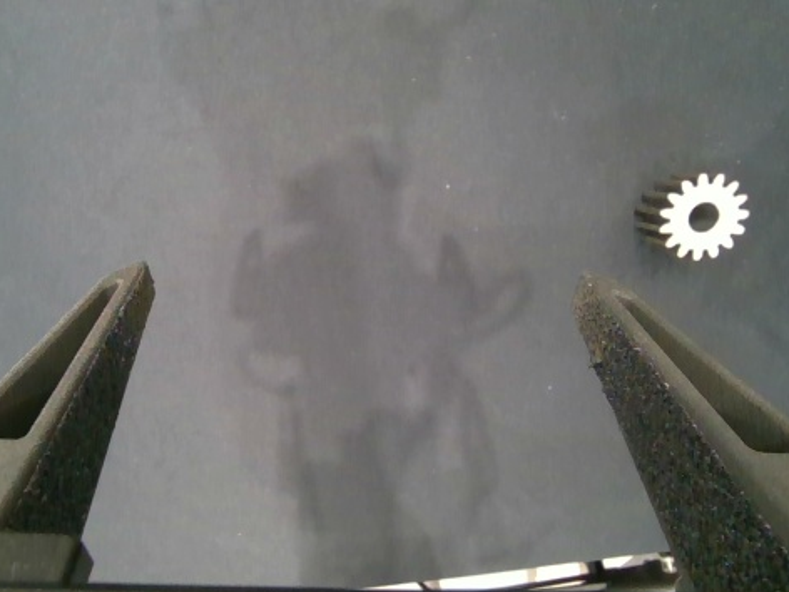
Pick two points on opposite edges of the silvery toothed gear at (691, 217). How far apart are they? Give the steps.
Real span ≈ 4.2 cm
Opposite edges: (686, 176), (697, 259)
Apparent span = √((697 - 686)² + (259 - 176)²) = 84 px
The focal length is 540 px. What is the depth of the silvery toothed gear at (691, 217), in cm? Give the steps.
Depth = focal length · real span / apparent span = 540 · 4.2 / 84 = 27.0 cm
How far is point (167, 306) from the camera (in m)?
0.316
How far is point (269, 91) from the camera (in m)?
0.284
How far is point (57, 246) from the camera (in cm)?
30.9
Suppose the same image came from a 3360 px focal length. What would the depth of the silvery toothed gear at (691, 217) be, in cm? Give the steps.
Depth = focal length · real span / apparent span = 3360 · 4.2 / 84 = 168.0 cm
